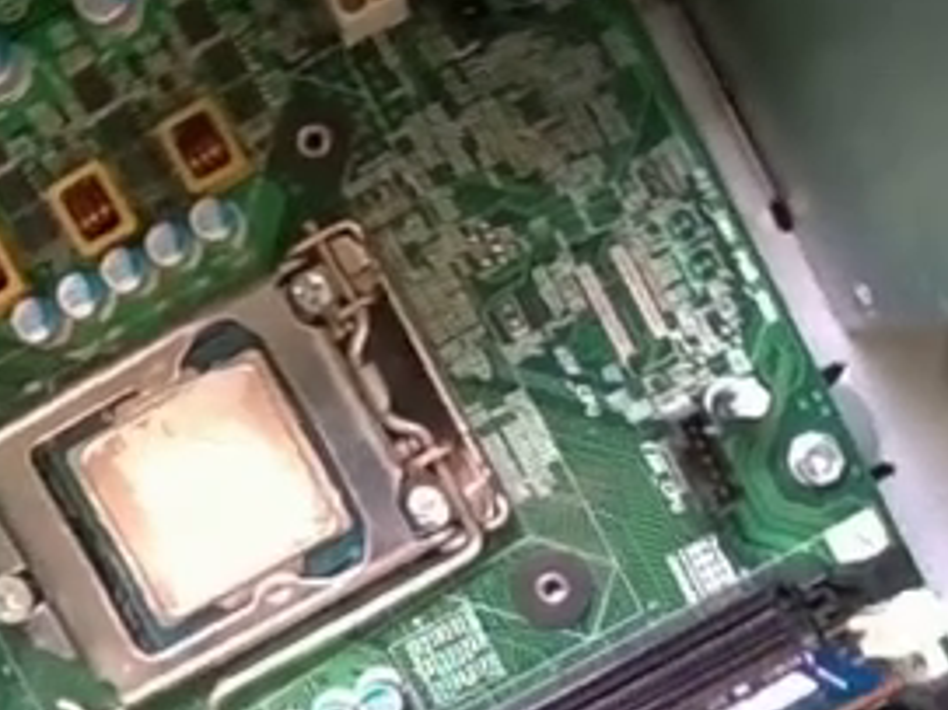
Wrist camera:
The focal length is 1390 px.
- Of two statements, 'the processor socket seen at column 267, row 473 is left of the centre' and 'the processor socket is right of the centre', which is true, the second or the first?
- The first
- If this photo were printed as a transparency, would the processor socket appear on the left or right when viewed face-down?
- Right
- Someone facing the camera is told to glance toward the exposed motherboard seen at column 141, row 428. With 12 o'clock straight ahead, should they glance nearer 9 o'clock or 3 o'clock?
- 3 o'clock
